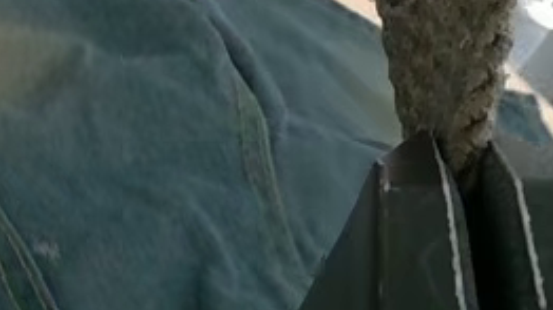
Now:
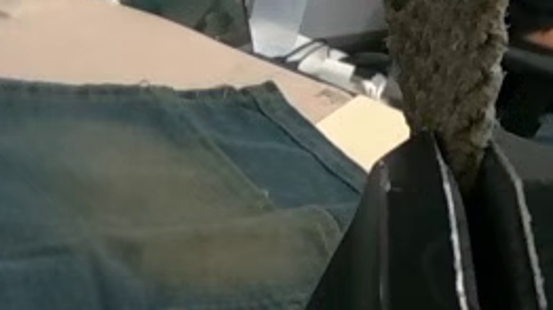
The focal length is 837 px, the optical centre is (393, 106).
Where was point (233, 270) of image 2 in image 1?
hidden
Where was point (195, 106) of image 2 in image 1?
hidden
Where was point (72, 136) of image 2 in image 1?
[380, 66]
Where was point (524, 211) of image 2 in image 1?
on the gripper
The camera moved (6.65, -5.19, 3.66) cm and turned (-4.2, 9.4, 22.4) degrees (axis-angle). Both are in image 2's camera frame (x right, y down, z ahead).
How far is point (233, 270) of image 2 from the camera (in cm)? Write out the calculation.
Same point in image 1: hidden, so can't triangulate
Estimated depth ≈ 35.3 cm
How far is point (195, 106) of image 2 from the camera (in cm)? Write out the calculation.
Same point in image 1: hidden, so can't triangulate
Estimated depth ≈ 50.5 cm
